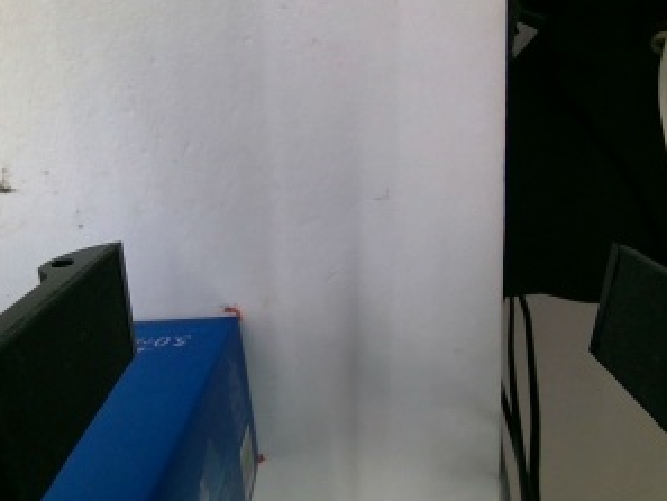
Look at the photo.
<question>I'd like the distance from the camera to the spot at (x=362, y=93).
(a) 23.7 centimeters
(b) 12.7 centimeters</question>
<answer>a</answer>
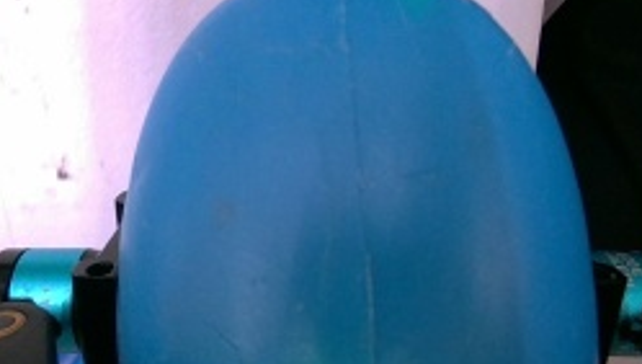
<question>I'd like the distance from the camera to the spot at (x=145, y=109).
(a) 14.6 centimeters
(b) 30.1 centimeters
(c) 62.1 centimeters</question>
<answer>b</answer>
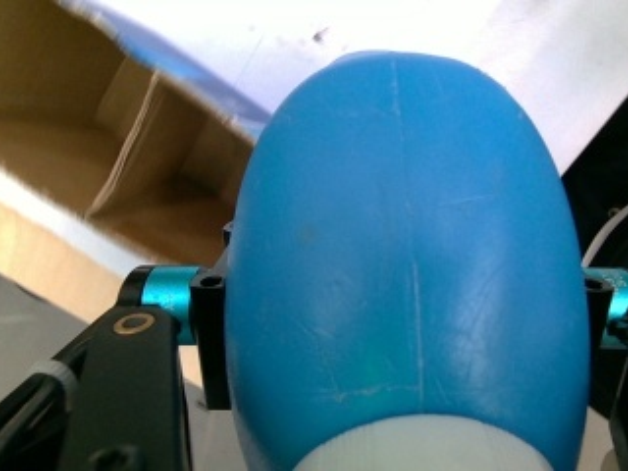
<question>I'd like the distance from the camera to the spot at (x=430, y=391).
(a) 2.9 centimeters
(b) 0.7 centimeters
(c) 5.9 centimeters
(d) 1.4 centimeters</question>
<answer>c</answer>
